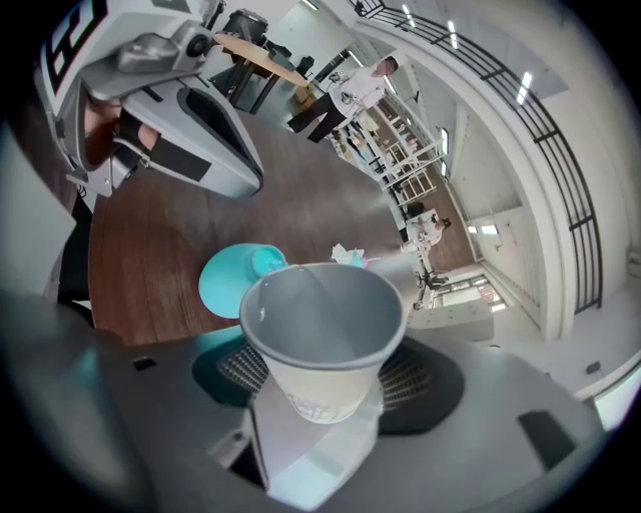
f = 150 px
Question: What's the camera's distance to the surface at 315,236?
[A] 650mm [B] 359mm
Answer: [B] 359mm

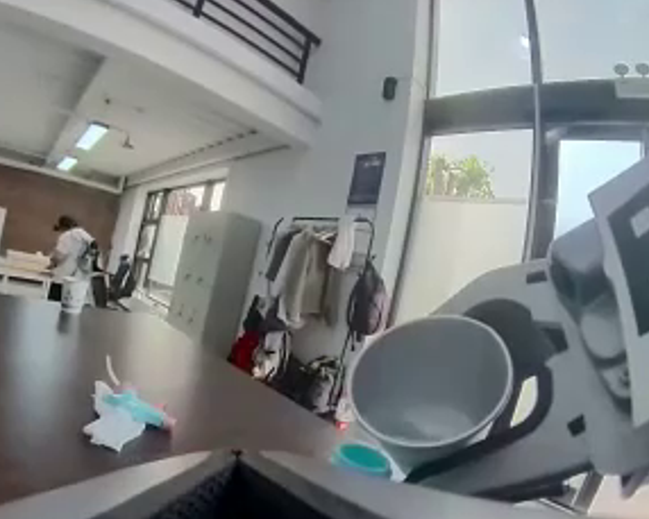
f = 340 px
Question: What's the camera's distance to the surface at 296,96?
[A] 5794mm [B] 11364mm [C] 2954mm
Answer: [C] 2954mm

